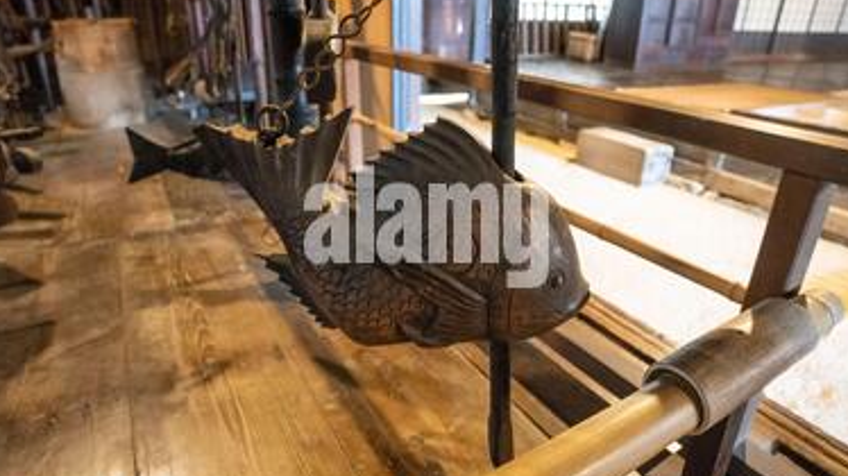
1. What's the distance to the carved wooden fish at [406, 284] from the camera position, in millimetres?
629
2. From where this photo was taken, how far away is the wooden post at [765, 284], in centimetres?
64.8
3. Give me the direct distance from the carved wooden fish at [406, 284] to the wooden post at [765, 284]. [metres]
0.368
